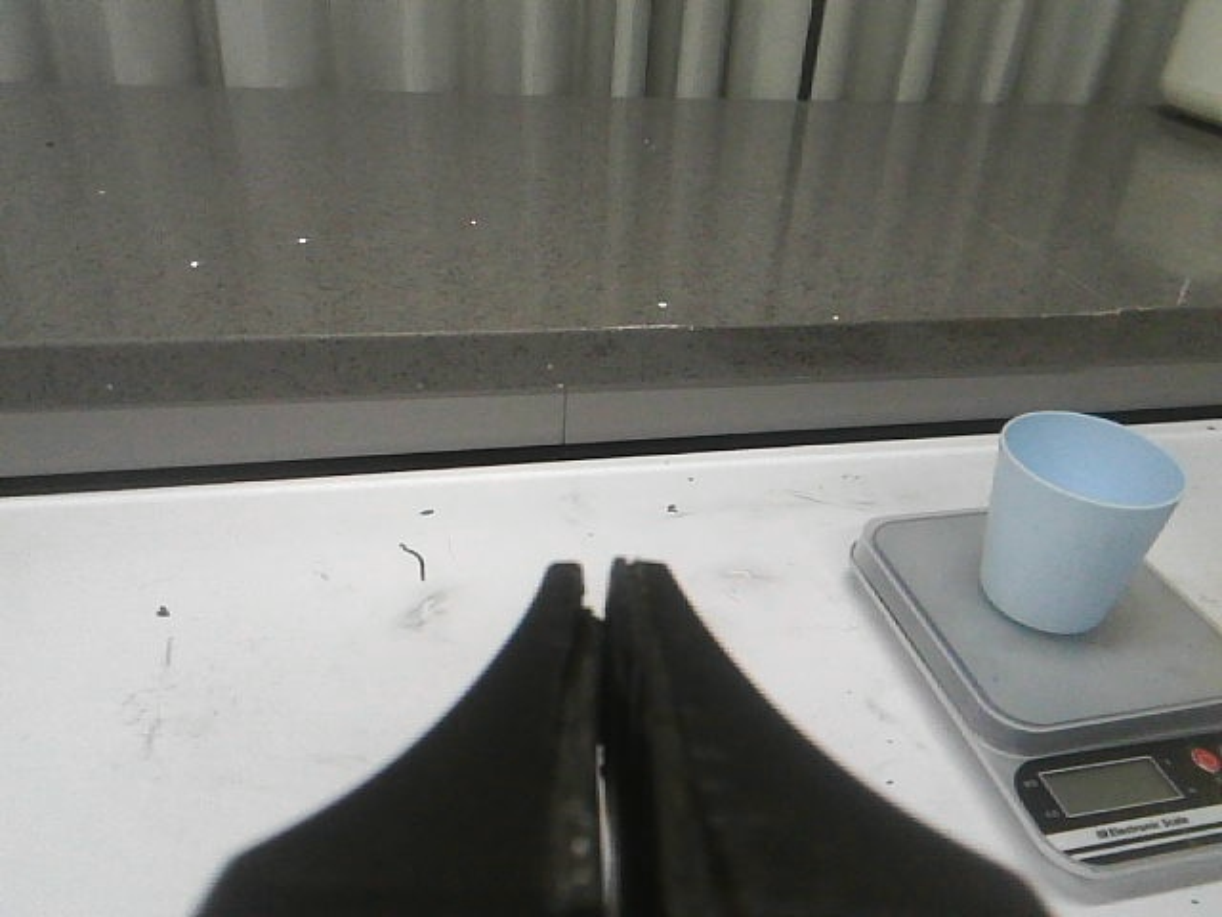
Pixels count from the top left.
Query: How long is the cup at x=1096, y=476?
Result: approx. 10.0cm
